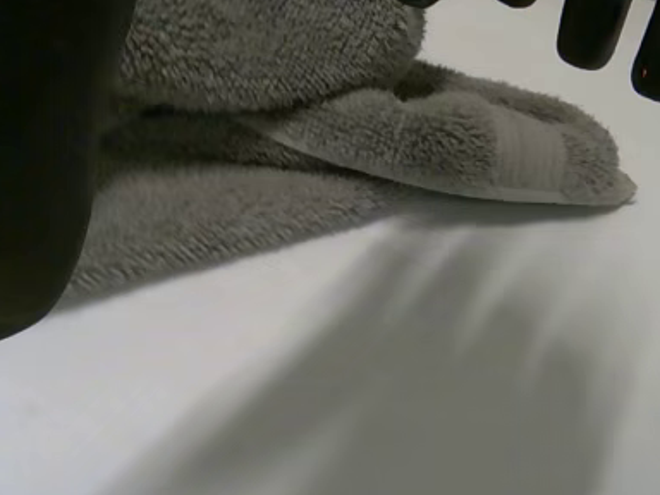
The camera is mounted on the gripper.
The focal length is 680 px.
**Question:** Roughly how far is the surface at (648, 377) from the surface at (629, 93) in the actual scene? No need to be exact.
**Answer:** Around 26 centimetres.

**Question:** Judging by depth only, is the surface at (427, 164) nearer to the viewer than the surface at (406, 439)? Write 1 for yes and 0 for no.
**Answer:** 0

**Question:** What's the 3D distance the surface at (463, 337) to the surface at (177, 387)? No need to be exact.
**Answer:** Around 9 centimetres.

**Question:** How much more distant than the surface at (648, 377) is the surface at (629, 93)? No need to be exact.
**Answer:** Around 20 centimetres.

